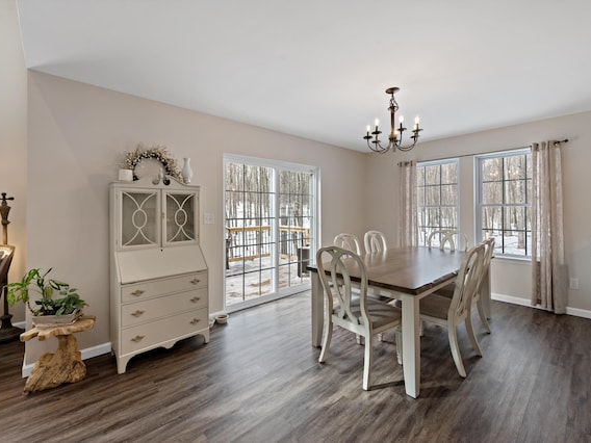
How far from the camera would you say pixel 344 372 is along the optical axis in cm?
237

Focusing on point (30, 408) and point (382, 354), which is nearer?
point (30, 408)

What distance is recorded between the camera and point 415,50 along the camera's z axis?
213 centimetres

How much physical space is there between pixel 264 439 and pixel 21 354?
8.42ft

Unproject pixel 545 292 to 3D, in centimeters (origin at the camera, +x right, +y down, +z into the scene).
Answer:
(313, 89, 373)

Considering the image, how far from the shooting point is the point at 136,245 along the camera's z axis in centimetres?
265

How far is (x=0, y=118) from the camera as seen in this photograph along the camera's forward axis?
315 cm

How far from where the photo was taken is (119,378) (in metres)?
2.29

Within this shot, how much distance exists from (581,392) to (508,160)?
3154 mm

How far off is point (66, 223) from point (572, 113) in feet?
18.3

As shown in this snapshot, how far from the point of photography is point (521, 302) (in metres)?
4.01

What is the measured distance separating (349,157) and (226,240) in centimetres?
285

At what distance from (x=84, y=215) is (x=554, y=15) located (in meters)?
3.69

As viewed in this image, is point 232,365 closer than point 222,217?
Yes

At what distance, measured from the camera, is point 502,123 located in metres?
3.92

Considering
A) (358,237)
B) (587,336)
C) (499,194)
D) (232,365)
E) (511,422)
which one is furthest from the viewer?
(358,237)

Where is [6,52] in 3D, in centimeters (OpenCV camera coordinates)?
(-320, -187, 319)

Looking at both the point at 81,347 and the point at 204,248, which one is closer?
the point at 81,347

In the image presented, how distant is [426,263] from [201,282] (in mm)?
2209

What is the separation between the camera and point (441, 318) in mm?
2392

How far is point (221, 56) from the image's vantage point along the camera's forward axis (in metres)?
2.18

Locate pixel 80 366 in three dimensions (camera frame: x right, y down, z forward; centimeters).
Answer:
(-170, 115, 229)

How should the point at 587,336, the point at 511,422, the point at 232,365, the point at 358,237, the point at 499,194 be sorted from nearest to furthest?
the point at 511,422
the point at 232,365
the point at 587,336
the point at 499,194
the point at 358,237
